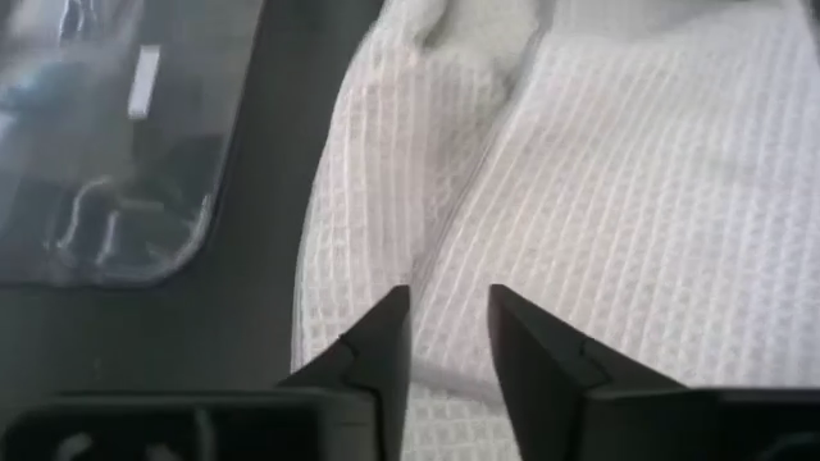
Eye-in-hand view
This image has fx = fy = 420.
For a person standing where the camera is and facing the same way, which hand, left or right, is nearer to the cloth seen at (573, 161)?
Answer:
Right
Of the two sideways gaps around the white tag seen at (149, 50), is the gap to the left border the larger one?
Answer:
No
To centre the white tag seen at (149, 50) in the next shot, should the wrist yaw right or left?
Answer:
Left
